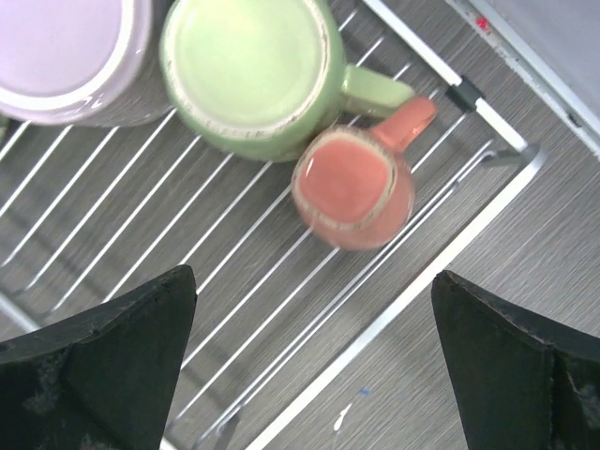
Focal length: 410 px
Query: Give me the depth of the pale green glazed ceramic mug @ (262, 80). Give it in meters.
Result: 0.171 m.
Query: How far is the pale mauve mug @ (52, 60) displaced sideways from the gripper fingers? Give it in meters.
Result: Left: 0.118 m.
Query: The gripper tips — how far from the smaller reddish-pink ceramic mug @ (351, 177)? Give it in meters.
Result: 0.052 m.
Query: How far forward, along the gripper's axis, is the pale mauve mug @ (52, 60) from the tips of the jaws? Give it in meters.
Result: 0.094 m.
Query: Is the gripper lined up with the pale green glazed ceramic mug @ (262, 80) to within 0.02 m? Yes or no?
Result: No.
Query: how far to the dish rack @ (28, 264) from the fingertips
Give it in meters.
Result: 0.296 m.
